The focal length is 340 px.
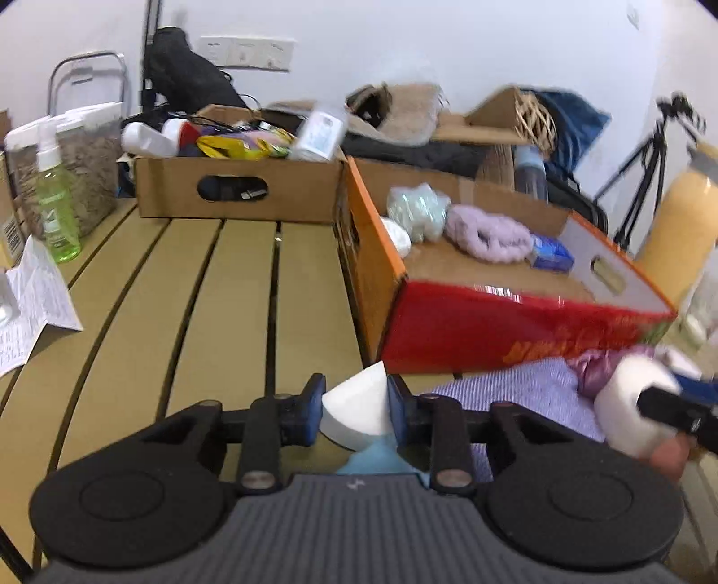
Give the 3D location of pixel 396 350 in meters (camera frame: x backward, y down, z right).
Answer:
(-0.188, 0.029, 0.022)

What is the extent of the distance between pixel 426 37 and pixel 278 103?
1.797 feet

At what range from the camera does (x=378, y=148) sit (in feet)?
1.405

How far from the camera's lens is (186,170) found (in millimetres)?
280

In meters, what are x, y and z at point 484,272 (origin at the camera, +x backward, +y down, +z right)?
(-0.335, -0.029, 0.133)

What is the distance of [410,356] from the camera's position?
194 mm

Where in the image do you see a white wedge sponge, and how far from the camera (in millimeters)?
(356, 411), 139 millimeters

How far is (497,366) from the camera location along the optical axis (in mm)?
214

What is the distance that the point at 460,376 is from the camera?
212 millimetres

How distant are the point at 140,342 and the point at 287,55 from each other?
0.836 m

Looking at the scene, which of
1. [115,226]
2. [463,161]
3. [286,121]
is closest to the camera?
[115,226]

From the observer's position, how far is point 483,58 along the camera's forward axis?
745mm

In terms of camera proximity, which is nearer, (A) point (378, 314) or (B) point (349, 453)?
(B) point (349, 453)

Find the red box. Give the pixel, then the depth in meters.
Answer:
(515, 332), 0.192 meters

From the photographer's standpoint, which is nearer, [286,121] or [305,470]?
[305,470]

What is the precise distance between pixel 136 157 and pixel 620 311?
1.473ft

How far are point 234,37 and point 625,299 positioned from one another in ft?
3.232

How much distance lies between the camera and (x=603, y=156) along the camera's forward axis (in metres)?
0.973

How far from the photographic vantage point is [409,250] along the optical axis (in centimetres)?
31.6
